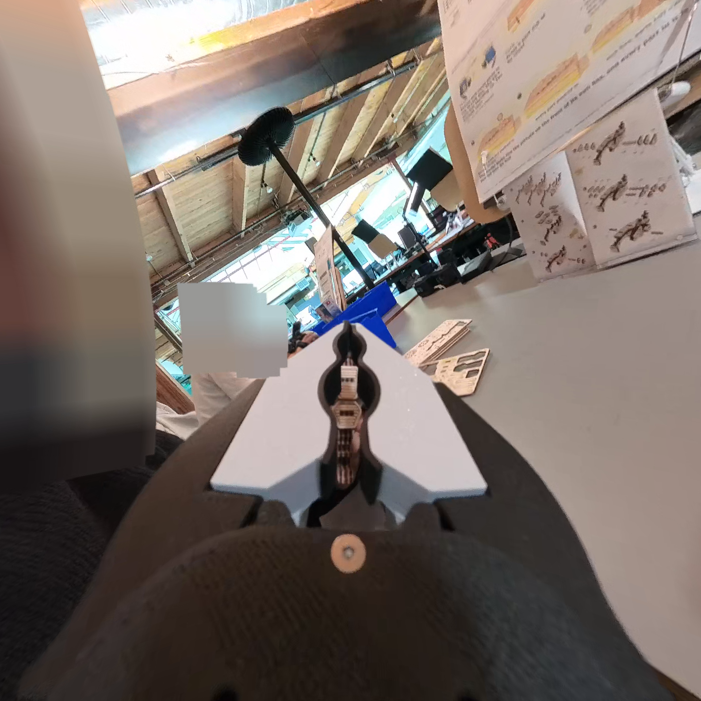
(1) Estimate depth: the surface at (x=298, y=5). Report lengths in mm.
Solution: 2320 mm from the camera.
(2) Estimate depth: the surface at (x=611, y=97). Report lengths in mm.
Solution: 350 mm from the camera.
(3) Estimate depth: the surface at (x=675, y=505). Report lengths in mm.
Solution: 150 mm from the camera.
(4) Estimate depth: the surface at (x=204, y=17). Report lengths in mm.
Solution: 1733 mm from the camera.
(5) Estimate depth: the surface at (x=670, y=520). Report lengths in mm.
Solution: 147 mm from the camera.
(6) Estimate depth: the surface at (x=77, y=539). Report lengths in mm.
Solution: 201 mm from the camera.
